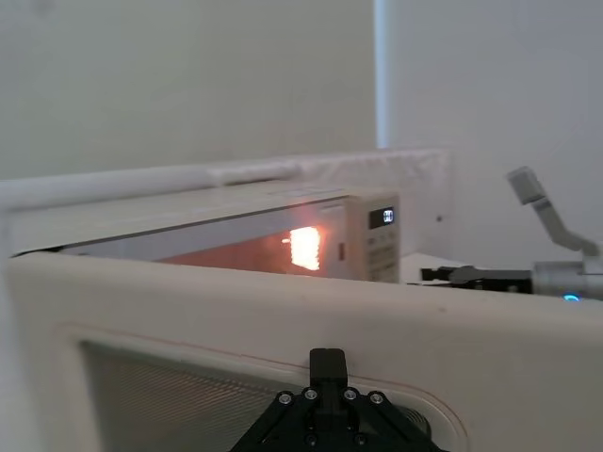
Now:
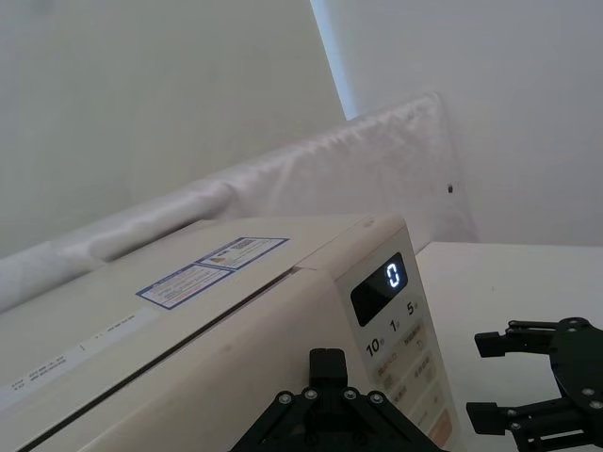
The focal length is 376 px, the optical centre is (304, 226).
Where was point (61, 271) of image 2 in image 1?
[202, 182]
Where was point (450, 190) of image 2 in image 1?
[439, 220]
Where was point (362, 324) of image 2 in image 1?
[369, 228]
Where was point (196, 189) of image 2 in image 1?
[279, 161]
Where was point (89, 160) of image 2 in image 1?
[215, 125]
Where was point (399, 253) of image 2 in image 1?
[392, 207]
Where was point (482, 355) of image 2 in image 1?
[420, 278]
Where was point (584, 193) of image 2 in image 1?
[530, 244]
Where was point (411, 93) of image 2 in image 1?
[430, 143]
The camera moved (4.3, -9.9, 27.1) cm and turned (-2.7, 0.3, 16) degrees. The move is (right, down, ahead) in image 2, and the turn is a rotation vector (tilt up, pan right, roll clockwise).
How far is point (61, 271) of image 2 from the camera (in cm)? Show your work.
Same point in image 1: (202, 182)
Lens distortion: small
Corrected for the turn = (202, 182) rotated by (2.7, -0.3, -16) degrees = (189, 194)
Parallax in x = 189 - 61 = 128 px
Pixels from centre = 189 - 304 = -115 px
Depth = (focal length * move right - pixels from centre * move ahead) / parallax = (376 * 4.3 - (-115) * 27.1) / 128 = (1616.8 - (-3116.5)) / 128 = 4733.3 / 128 = 37.0 cm
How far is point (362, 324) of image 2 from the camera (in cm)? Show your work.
Same point in image 1: (369, 228)
Lens distortion: small
Corrected for the turn = (369, 228) rotated by (2.7, -0.3, -16) degrees = (363, 193)
Parallax in y = 193 - 324 = -131 px
Pixels from centre = 193 - 226 = -33 px
Depth = (focal length * move down - pixels from centre * move ahead) / parallax = (376 * (-9.9) - (-33) * 27.1) / (-131) = (-3722.4 - (-894.3)) / (-131) = -2828.1 / (-131) = 21.6 cm
